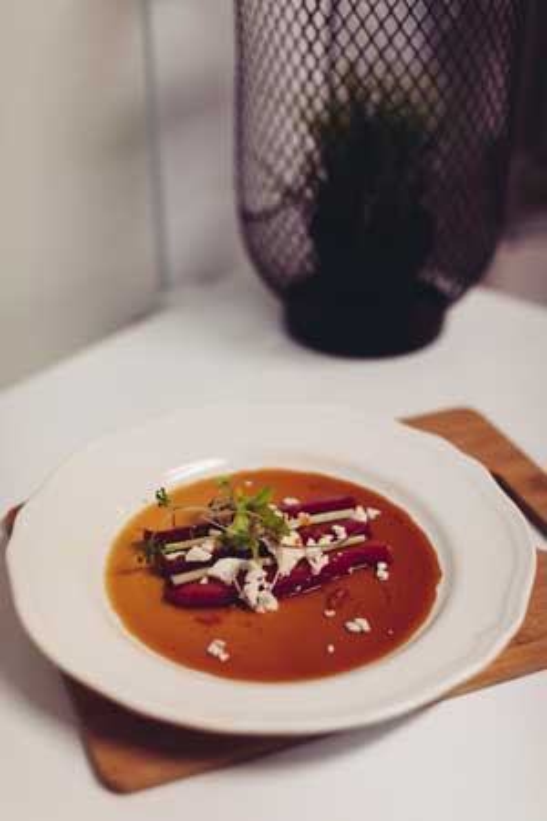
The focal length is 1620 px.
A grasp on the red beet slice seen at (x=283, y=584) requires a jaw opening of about 1.4 cm.
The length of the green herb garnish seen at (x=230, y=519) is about 6.3 cm.
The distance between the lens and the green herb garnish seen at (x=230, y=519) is 73.7 cm.
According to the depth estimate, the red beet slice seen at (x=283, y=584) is 70.8 cm from the camera.
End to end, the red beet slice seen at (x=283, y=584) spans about 9.9 cm.
